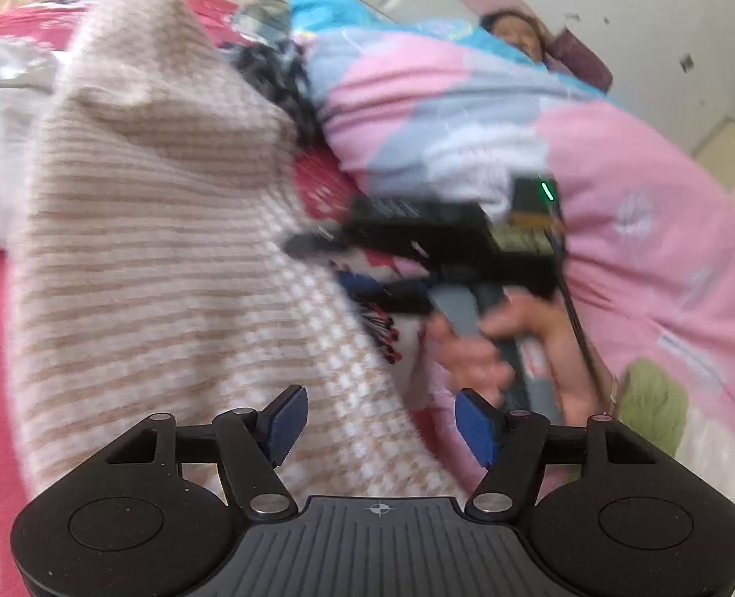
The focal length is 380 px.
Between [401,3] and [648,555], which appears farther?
[401,3]

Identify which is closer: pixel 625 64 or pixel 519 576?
pixel 519 576

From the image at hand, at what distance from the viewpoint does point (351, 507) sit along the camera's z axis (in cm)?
6.0

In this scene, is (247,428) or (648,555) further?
(247,428)

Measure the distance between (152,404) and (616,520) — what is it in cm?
15.4

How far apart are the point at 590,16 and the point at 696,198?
3.927 feet

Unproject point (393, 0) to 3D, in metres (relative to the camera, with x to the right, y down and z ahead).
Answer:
(0.063, -0.863, 0.840)

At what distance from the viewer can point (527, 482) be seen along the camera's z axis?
0.211 feet

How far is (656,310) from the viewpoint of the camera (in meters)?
0.25

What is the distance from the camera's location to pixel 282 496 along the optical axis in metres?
0.06

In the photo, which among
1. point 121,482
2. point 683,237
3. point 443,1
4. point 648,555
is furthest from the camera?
point 443,1

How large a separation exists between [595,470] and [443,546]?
3.9cm

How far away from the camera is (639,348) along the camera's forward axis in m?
0.23

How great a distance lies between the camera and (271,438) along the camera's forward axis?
0.09 metres

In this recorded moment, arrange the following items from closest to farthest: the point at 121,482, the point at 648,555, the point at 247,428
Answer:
1. the point at 648,555
2. the point at 121,482
3. the point at 247,428

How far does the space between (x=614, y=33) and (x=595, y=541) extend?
156.5cm

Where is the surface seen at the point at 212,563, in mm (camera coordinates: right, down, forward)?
(-24, 40, 43)

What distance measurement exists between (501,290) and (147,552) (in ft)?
0.64

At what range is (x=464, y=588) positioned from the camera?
0.132 ft

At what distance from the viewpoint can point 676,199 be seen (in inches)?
9.20

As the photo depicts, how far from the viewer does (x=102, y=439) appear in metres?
0.11

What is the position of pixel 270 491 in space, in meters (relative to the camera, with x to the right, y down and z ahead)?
(-0.019, 0.037, 0.064)

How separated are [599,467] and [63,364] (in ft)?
0.57
